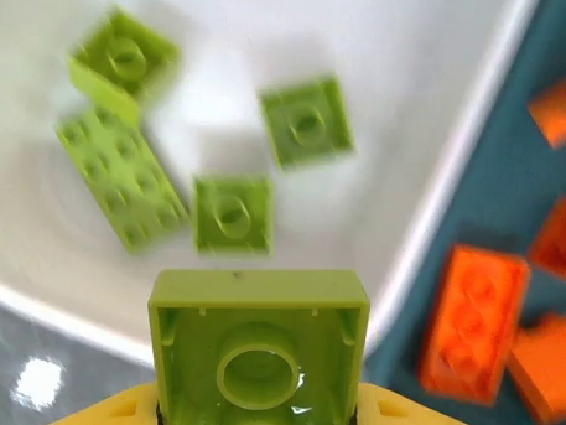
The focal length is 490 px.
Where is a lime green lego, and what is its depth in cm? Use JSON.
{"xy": [258, 348], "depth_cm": 7.6}
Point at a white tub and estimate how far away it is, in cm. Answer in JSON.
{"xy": [417, 17], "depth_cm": 20.2}
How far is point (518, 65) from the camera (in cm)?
20.8
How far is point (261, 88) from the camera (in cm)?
21.0
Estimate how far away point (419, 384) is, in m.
0.222
